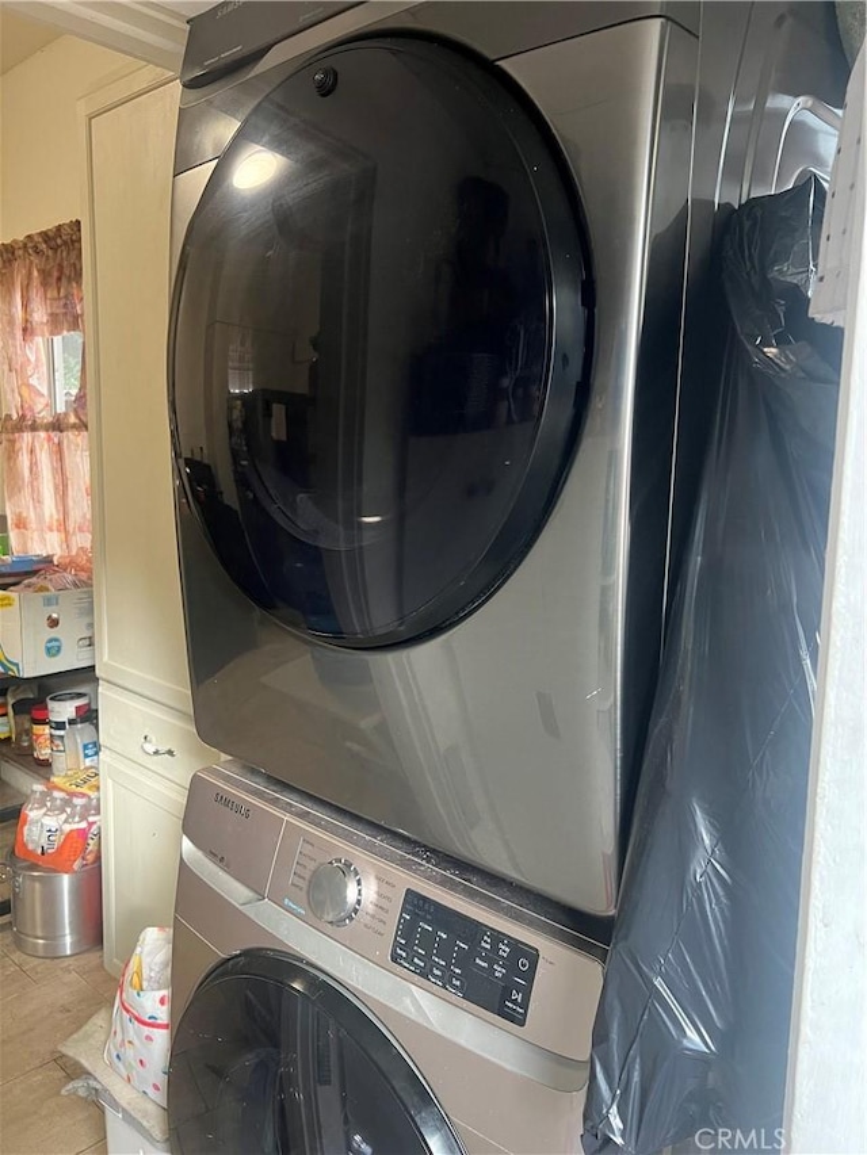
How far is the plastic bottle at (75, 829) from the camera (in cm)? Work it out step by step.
Opposite edges: (78, 795), (72, 872)
Real span ≈ 18.9 cm
Span in the image = √((78 - 72)² + (872 - 795)²) = 77 px
Focal length ≈ 870 px
Distance = focal length × real span / span in the image = 870 × 18.9 / 77 = 213.5 cm
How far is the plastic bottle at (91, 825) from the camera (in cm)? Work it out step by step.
Opposite edges: (96, 793), (90, 865)
Real span ≈ 17.9 cm
Span in the image = √((96 - 90)² + (865 - 793)²) = 72 px
Distance = focal length × real span / span in the image = 870 × 17.9 / 72 = 216.3 cm
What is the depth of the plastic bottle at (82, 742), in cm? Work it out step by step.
Opposite edges: (81, 716), (83, 770)
Real span ≈ 14.9 cm
Span in the image = √((83 - 81)² + (770 - 716)²) = 54 px
Distance = focal length × real span / span in the image = 870 × 14.9 / 54 = 240.1 cm
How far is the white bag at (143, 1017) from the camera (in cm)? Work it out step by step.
Opposite edges: (149, 927), (139, 1093)
Real span ≈ 25.4 cm
Span in the image = √((149 - 139)² + (1093 - 927)²) = 166 px
Distance = focal length × real span / span in the image = 870 × 25.4 / 166 = 133.1 cm
